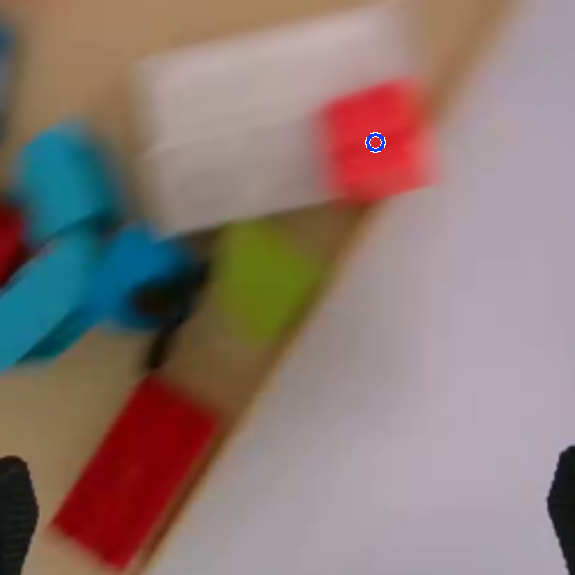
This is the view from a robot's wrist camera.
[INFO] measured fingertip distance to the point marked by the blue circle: 12.0 centimetres
